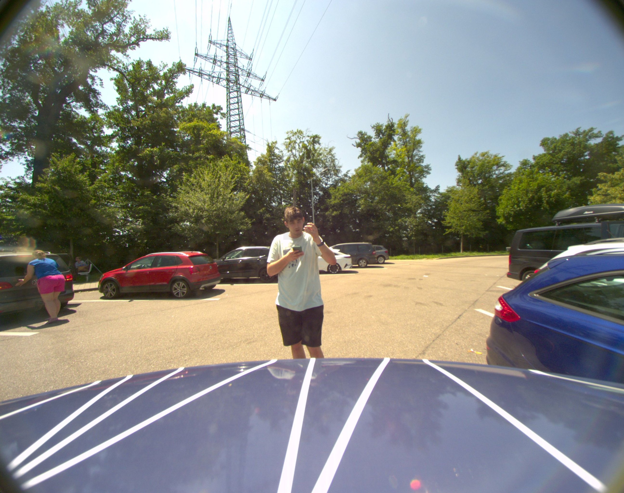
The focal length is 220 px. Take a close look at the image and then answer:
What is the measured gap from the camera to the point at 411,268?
14515 mm

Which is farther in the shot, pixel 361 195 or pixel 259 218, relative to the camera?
pixel 361 195

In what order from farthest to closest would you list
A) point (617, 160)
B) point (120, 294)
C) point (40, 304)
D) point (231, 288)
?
point (617, 160) → point (231, 288) → point (120, 294) → point (40, 304)

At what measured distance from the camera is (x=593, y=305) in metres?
1.34

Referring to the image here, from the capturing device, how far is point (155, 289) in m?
6.84

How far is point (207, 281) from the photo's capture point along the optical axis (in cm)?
724

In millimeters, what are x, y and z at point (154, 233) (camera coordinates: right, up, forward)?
(-14737, 1408, 20405)

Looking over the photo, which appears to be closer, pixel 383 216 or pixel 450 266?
pixel 450 266

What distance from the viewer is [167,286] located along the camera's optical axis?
6.83m

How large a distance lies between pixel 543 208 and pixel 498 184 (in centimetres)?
1849

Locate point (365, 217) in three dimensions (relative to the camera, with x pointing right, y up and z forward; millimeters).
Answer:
(6855, 4170, 28658)

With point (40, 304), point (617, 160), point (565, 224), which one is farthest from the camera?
point (617, 160)

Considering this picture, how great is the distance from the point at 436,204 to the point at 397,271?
27.9 m

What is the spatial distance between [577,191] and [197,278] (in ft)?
224

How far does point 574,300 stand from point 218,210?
55.5 feet

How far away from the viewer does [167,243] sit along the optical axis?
21.1m

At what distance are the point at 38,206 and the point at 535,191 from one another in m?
40.8

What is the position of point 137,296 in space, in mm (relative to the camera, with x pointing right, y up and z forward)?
(-5589, -1526, 6974)

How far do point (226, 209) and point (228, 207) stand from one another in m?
0.54

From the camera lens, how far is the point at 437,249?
115ft

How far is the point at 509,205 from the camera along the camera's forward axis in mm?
25892

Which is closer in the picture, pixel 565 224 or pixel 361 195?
pixel 565 224

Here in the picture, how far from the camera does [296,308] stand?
200cm
